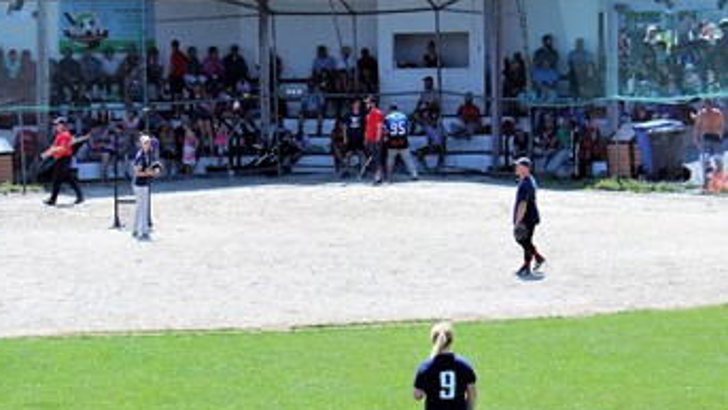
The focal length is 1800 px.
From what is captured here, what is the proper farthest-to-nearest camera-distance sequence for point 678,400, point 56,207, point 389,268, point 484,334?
point 56,207 → point 389,268 → point 484,334 → point 678,400

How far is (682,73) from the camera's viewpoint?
33.5m

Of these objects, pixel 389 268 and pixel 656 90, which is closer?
pixel 389 268

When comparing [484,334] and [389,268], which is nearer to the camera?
[484,334]

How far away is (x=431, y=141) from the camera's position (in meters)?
37.2

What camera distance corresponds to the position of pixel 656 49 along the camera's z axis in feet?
110

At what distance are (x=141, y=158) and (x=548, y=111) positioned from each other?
10565 mm

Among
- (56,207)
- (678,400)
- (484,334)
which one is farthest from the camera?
(56,207)

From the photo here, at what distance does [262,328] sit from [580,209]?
10.9 metres

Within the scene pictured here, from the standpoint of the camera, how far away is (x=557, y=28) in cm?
3761

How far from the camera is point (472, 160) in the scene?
37109mm

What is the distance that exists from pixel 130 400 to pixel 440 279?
26.5ft

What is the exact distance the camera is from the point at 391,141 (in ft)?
115

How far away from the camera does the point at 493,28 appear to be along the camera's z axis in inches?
1470

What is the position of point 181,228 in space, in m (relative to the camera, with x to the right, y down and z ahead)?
(-3.05, 0.39, 30.04)

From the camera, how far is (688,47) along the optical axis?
110 feet

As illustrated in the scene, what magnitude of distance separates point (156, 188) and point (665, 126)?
10.00m

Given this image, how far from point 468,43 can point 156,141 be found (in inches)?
285

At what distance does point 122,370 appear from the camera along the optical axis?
18762 mm

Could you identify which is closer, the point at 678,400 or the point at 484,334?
the point at 678,400

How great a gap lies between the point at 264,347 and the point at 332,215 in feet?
37.1

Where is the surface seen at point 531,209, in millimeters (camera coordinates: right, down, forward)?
(2237, 56, 24110)

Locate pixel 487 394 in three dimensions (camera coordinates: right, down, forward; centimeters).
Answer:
(117, 179, 1716)
